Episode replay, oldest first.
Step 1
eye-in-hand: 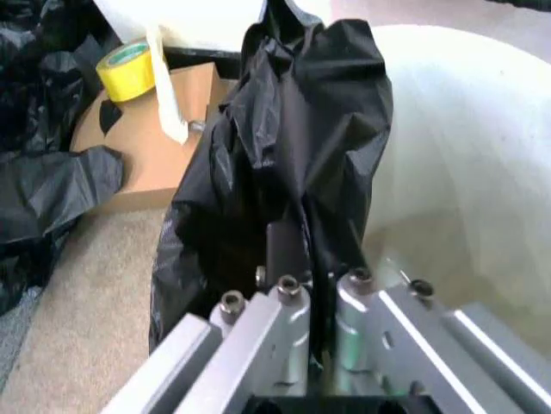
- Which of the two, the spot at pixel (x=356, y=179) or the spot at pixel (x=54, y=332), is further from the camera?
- The spot at pixel (x=54, y=332).
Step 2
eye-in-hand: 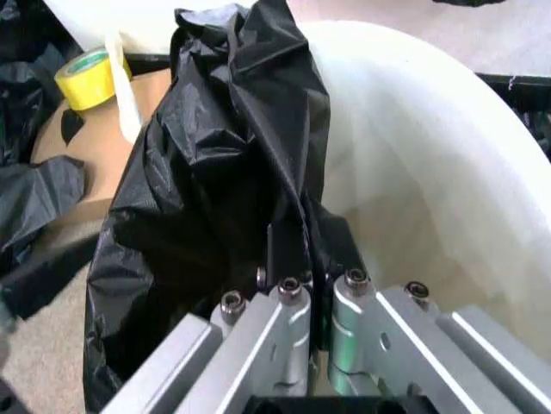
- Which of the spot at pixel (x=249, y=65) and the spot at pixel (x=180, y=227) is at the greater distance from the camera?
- The spot at pixel (x=180, y=227).
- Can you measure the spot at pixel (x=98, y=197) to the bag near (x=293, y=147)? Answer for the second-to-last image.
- 46.1 cm.
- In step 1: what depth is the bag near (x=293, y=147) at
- 12.7 cm.
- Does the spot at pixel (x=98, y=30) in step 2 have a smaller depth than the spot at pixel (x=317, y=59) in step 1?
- No.
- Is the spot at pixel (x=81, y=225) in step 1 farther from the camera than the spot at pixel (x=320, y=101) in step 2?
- Yes.
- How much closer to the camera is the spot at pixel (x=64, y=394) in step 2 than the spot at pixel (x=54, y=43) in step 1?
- 7.2 cm.
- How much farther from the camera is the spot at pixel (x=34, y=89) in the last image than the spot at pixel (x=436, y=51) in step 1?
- 34.3 cm.
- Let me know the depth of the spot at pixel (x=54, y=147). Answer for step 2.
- 51.2 cm.
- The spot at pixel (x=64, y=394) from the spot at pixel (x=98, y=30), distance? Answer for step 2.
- 48.4 cm.
